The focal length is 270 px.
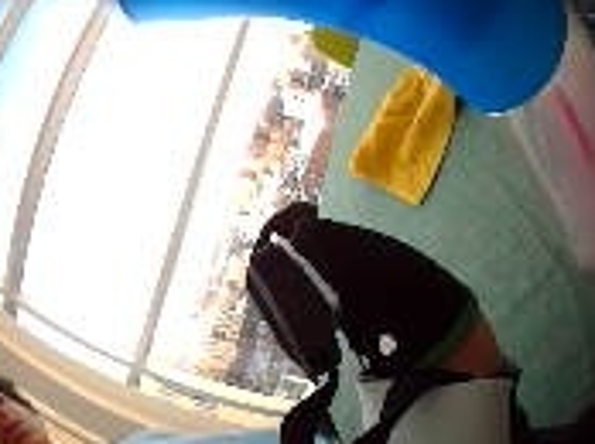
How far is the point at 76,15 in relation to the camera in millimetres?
1369

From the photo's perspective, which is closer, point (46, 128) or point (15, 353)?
point (15, 353)

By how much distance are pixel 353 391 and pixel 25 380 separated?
1803 mm

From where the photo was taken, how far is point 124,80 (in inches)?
61.46

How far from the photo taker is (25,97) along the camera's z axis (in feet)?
4.334

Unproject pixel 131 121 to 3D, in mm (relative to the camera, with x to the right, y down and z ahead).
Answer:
(-1181, -739, 1580)

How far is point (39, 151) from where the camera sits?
1375 millimetres

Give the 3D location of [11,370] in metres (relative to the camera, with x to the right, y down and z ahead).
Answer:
(-1.548, 0.997, 0.844)

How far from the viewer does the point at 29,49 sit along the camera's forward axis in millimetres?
1284

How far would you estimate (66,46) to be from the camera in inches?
54.12

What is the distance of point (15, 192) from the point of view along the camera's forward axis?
4.412ft

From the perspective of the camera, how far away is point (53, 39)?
133.7 centimetres

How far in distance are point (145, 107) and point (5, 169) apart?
1467mm

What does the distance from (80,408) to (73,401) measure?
0.053m

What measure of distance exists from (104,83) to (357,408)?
239.2 centimetres

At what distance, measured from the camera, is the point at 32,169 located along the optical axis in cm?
136.7

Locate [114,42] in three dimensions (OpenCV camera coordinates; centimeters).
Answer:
(-144.1, -151.7, 152.4)

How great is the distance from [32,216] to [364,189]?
91.98 inches

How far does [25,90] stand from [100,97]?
0.883 metres
